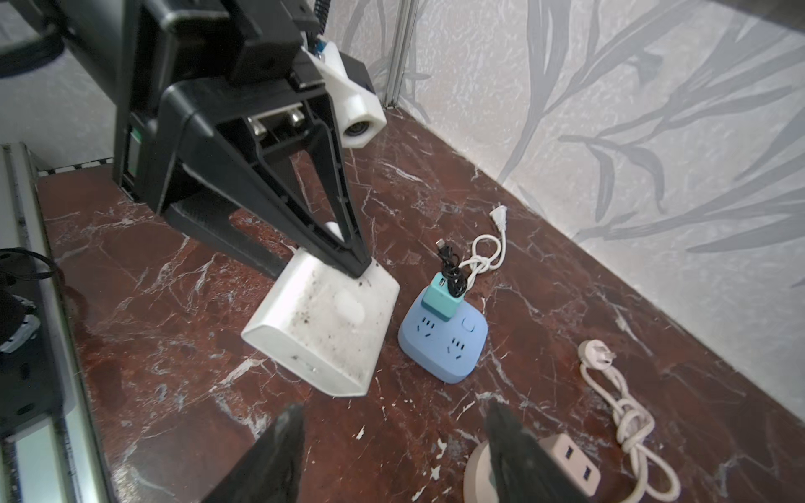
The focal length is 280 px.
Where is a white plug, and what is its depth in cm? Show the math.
Position in the image: (326, 331)
Opposite edges: (276, 280), (381, 347)
Size in the image = sqrt((381 - 276)**2 + (347 - 280)**2) = 125 px
Real size ~ 5.4 cm
Distance = focal length * real size / size in the image = 280 * 5.4 / 125 = 12.1 cm
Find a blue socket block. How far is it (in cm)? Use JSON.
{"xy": [449, 344], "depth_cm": 34.1}
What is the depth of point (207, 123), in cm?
8.5
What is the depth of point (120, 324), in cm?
30.6
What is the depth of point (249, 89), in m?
0.101
